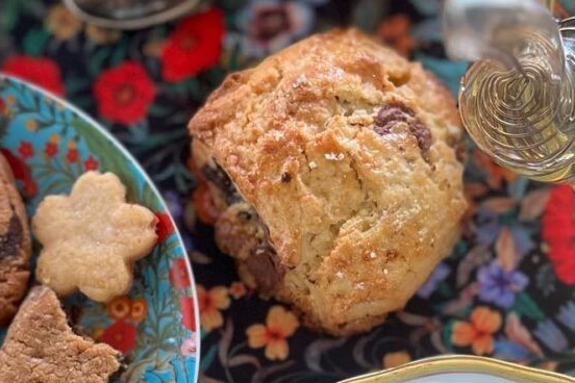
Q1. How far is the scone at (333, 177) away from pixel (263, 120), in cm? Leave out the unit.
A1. 2.2

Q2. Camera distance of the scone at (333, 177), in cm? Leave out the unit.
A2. 38.1

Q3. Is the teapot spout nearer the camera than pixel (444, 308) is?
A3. Yes.

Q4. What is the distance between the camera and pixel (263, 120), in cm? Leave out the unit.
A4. 38.5

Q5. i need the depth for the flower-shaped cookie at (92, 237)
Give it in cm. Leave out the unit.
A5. 39.7

